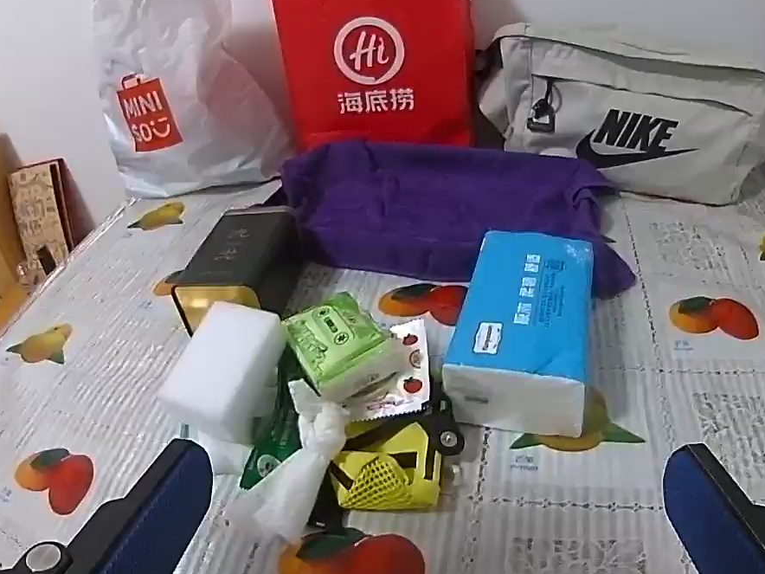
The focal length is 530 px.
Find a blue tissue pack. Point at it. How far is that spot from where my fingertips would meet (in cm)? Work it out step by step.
Where the fingertips would meet: pixel (443, 438), depth: about 12.9 cm
Blue tissue pack: pixel (516, 357), depth: about 31.8 cm
Forward = object depth - fingertip depth = 31.8 - 12.9 = 18.9 cm
Right of the fingertips: about 4.5 cm
Down from the fingertips: about 0.3 cm
Total distance = sqrt(forward^2 + right^2 + down^2) = sqrt(18.9^2 + 4.5^2 + 0.3^2) = 19.4 cm
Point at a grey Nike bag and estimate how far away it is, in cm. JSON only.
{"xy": [670, 123], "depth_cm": 53.7}
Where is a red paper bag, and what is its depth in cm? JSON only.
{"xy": [376, 41], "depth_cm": 57.7}
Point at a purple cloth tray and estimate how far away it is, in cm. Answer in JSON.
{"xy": [391, 209], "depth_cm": 57.4}
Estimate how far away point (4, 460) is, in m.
0.314
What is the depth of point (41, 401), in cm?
36.9
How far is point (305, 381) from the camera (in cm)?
32.6
